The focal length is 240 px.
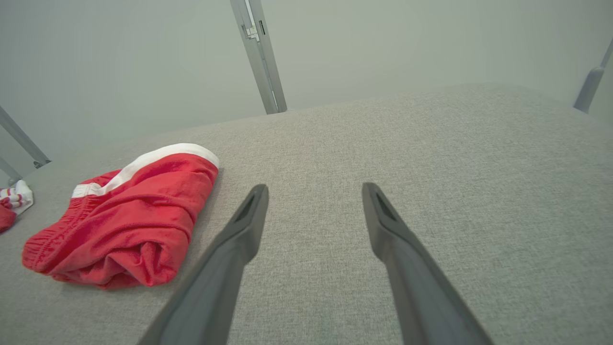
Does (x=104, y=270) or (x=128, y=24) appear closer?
(x=104, y=270)

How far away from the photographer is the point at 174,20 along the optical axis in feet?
2.077

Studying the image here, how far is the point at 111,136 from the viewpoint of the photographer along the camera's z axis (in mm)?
866

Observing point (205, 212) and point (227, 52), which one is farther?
point (227, 52)

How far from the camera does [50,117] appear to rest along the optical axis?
0.822m

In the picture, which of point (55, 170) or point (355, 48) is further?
point (355, 48)

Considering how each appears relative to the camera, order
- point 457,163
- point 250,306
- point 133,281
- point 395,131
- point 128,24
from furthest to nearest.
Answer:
point 128,24 > point 395,131 > point 457,163 > point 133,281 > point 250,306

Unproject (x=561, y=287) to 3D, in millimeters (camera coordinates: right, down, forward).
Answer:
(165, 75, 142)

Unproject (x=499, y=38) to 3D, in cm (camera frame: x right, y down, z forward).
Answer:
(52.9, -36.5, 62.2)

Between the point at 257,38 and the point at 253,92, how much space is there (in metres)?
0.156

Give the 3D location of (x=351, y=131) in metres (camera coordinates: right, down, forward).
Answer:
(0.063, -0.055, 0.328)

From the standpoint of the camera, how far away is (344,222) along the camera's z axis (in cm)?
20.9

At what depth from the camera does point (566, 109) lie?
1.000 ft

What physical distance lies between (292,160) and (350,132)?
92 mm

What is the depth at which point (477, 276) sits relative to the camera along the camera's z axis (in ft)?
0.516

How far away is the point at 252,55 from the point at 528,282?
744 millimetres

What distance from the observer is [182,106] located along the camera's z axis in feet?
2.572

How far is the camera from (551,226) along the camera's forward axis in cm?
17.3

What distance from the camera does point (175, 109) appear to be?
791mm

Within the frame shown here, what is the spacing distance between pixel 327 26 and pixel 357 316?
2.258 ft

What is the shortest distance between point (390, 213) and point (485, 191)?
0.175 metres

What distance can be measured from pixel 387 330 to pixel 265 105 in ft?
2.402

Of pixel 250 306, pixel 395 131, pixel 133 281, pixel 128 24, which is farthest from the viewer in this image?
pixel 128 24
